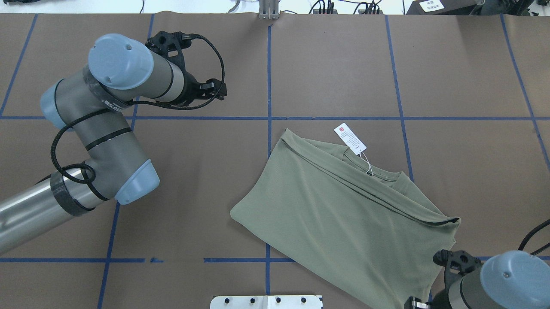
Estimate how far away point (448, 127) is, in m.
0.895
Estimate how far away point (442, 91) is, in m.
0.938
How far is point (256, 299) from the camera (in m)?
0.709
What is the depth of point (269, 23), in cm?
102.0
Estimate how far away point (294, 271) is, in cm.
74.6
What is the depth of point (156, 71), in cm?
46.7
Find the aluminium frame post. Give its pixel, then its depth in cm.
(268, 9), 99.4 cm
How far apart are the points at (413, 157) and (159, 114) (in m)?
0.755
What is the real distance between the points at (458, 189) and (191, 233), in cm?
73.0
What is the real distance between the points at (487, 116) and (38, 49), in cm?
142.8
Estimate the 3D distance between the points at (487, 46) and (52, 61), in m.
1.419
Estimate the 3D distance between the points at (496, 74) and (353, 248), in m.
0.745
